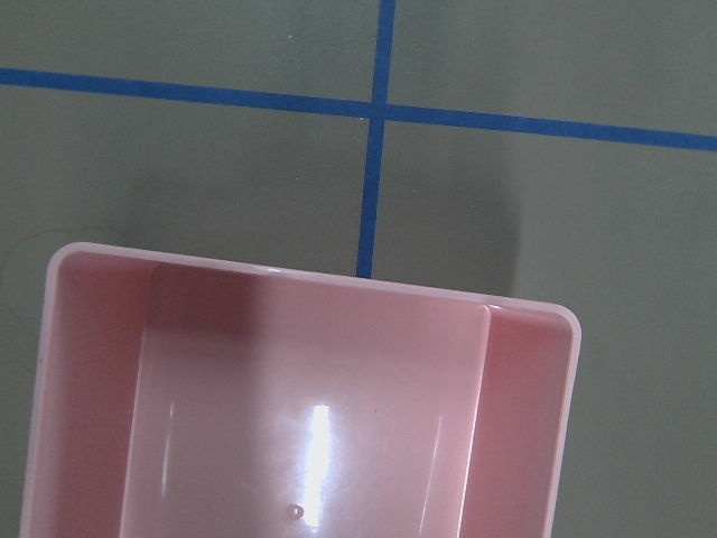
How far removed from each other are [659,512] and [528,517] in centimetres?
15.6

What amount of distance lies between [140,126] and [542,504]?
1.033ft

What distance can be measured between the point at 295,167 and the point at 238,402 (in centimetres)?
15.6

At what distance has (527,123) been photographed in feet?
1.106

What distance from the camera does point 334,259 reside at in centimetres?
33.6

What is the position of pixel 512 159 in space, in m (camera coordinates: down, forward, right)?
(-0.070, 0.338, 0.100)

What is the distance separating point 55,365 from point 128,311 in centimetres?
6.9

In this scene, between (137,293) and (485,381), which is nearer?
(137,293)

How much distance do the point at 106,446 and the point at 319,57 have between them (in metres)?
0.269

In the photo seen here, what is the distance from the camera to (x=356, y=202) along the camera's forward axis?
33.5cm

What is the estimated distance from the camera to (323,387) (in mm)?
337

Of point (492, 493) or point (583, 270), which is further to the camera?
point (583, 270)

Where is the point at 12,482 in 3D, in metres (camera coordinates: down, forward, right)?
(0.140, 0.334, -0.225)

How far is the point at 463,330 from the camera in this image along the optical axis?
0.339 meters

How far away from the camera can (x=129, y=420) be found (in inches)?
12.87

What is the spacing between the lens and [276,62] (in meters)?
0.328

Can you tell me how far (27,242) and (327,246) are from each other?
19.0 cm

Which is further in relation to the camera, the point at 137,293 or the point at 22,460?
the point at 22,460

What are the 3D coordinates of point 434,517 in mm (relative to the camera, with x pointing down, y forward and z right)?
(166, 343, 49)

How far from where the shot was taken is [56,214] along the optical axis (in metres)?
0.327

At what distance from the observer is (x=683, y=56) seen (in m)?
0.340
